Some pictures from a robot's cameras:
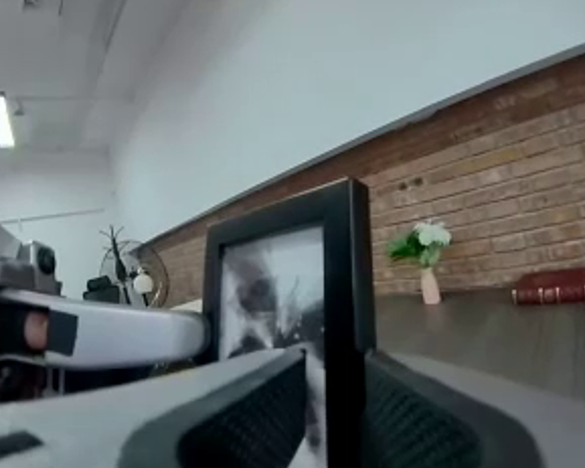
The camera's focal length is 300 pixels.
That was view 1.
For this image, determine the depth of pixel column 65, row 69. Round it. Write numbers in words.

two hundred fifty-six centimetres

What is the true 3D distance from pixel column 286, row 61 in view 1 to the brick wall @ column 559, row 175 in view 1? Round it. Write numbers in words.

one hundred twenty-six centimetres

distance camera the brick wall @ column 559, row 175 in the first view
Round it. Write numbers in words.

seventy-four centimetres

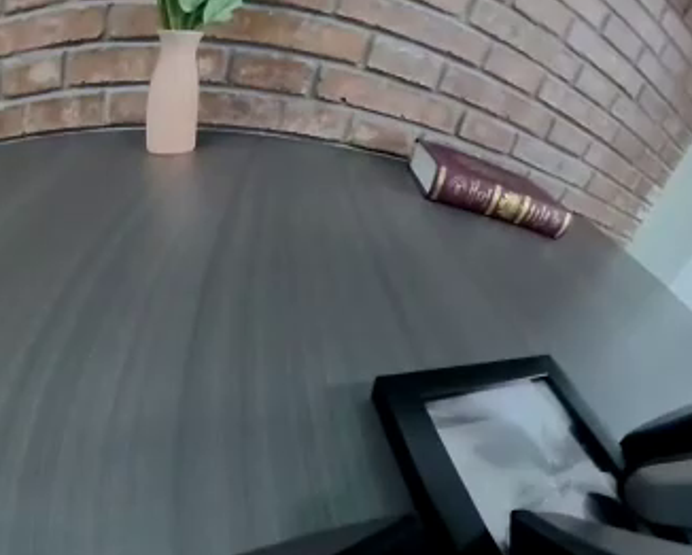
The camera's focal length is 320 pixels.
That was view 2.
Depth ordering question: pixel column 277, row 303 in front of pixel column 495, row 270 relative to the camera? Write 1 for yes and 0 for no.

1

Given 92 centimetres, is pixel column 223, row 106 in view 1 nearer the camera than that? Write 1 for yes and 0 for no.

0

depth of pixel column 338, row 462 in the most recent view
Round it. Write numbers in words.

eleven centimetres

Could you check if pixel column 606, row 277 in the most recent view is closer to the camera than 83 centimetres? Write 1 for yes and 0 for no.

1

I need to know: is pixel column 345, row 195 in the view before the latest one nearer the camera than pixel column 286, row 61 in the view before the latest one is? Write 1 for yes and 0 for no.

1

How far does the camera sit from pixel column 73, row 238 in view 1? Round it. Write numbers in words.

four hundred seven centimetres

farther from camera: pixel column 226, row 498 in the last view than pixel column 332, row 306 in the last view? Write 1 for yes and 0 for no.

0

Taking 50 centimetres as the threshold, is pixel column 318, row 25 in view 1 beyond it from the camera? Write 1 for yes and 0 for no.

1

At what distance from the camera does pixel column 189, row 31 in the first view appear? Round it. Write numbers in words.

two hundred seven centimetres

